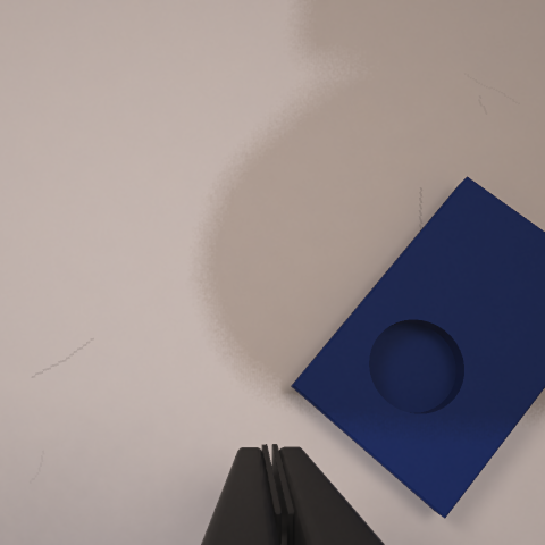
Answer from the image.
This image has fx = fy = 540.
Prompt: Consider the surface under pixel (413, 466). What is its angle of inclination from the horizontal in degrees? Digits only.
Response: 0

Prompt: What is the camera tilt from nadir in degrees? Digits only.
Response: 12

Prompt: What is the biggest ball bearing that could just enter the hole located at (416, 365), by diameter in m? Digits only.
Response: 0.02

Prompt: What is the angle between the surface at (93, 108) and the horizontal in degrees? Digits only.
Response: 0

